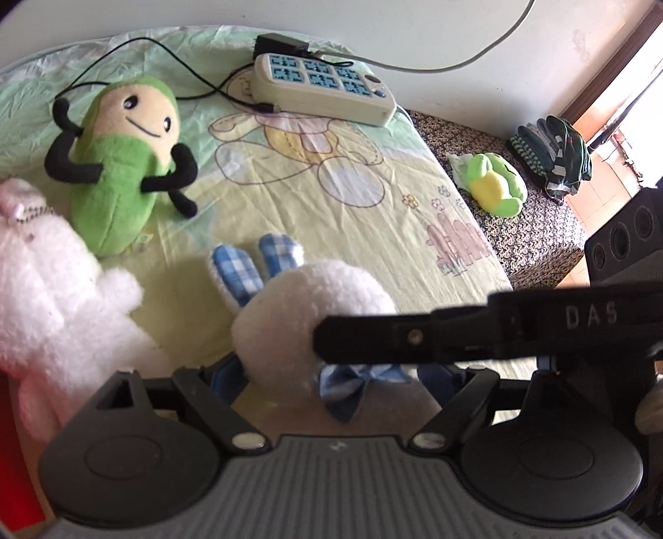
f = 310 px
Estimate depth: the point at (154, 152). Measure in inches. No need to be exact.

The camera is 6 inches from the point at (154, 152).

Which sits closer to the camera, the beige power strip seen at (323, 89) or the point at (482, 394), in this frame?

The point at (482, 394) is nearer the lens.

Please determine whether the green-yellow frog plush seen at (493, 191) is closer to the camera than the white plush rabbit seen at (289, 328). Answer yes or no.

no

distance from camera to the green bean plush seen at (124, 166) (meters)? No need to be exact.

I'd say 0.13 meters.

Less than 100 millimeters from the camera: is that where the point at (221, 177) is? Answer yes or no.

no

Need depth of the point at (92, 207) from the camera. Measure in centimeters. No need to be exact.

About 12 centimeters.

